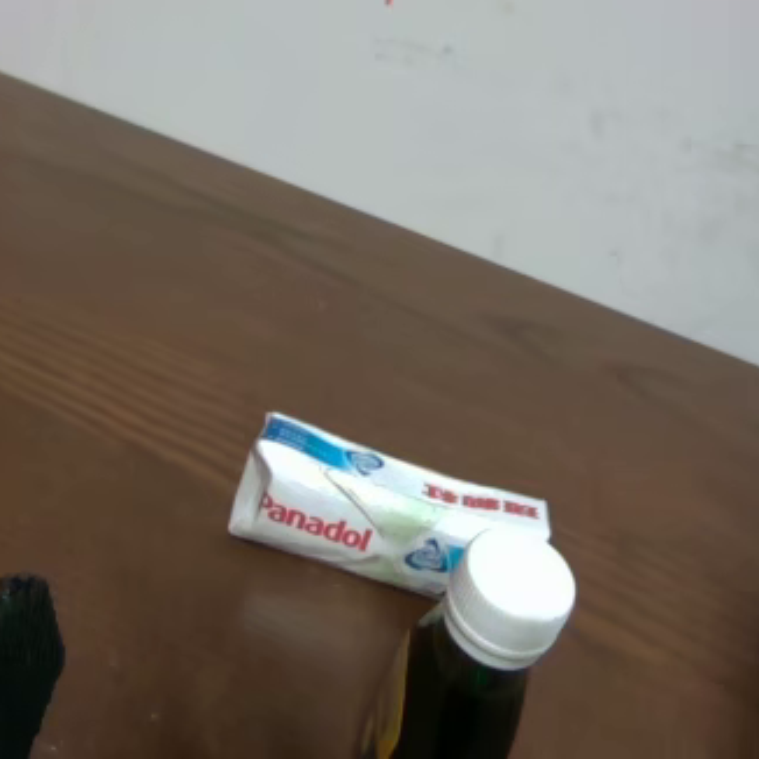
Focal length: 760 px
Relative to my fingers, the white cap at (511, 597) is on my right.
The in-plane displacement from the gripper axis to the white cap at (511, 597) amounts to 2.8cm right and 6.4cm down.
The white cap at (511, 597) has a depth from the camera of 18.3cm.
